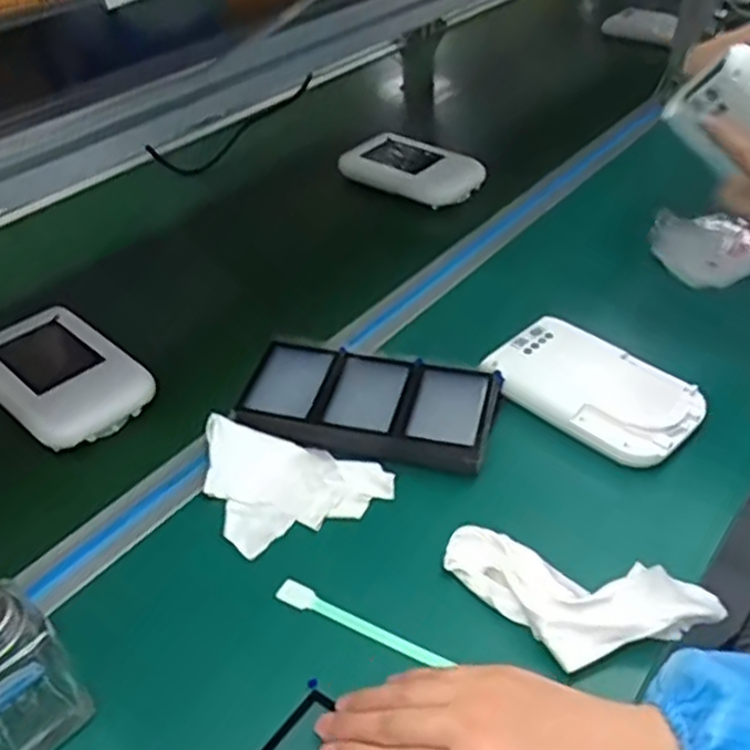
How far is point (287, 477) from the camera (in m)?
0.515
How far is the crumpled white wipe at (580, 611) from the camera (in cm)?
44.7
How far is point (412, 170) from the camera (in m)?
0.863
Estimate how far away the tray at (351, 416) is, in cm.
57.7
